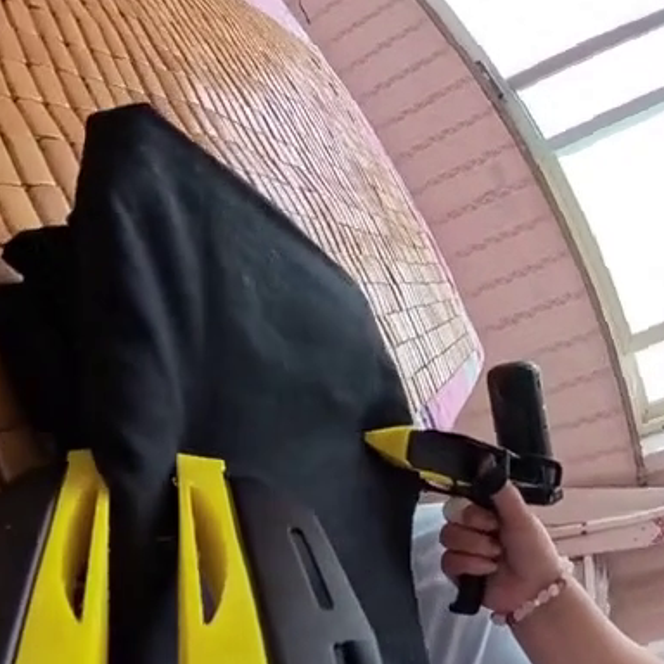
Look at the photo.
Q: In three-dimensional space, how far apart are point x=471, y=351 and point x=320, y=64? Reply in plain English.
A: I'd say 0.84 m.
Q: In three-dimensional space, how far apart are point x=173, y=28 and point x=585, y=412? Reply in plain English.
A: I'd say 1.87 m.
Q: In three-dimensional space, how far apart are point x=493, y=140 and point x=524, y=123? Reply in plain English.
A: I'd say 0.19 m.
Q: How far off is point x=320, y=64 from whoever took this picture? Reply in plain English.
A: Around 1.30 m.
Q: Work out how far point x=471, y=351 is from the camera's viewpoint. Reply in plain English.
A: About 1.23 m.
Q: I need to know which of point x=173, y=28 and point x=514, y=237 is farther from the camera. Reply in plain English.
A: The more distant is point x=514, y=237.
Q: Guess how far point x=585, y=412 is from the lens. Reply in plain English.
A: The camera is 1.85 m from point x=585, y=412.
